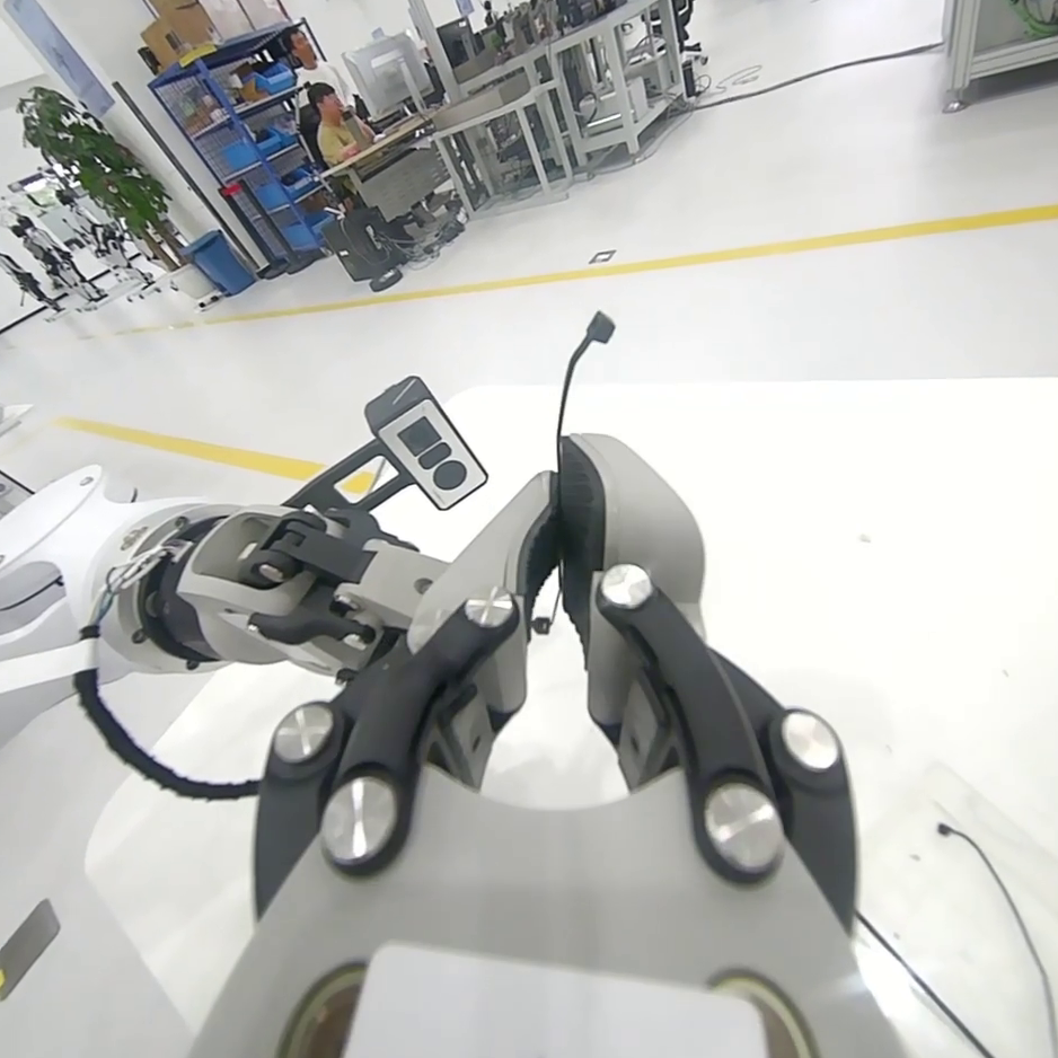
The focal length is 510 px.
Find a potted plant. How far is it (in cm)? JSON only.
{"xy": [95, 152], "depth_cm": 414.2}
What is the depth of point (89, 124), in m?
4.122
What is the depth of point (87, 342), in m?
5.249
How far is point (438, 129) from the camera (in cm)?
368.9
